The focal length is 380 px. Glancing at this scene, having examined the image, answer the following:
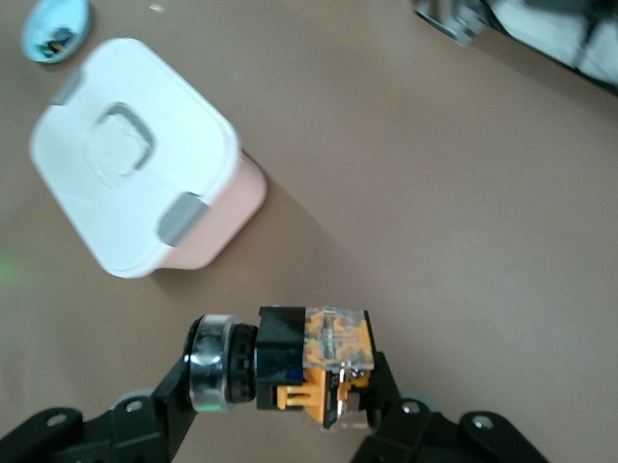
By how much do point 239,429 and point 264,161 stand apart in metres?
0.396

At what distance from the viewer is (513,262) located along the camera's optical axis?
44.8cm

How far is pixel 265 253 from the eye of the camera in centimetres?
56.1

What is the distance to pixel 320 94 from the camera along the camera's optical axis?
23.22 inches

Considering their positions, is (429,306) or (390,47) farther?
(390,47)

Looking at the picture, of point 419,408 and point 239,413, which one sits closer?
point 419,408

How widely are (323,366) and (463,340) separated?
384 millimetres

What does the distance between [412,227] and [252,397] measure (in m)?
0.404

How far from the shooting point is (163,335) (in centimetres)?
58.9

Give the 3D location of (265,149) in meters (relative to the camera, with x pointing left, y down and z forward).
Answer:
(0.075, -0.136, 0.602)

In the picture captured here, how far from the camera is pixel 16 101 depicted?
0.863 meters

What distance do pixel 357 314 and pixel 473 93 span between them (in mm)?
474

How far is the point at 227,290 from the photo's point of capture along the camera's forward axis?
1.861 ft

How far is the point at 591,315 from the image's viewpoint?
41.0cm

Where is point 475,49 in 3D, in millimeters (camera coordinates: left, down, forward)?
(-231, -258, 521)

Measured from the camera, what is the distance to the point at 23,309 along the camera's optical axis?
0.707 m

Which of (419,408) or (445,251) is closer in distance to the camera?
(419,408)
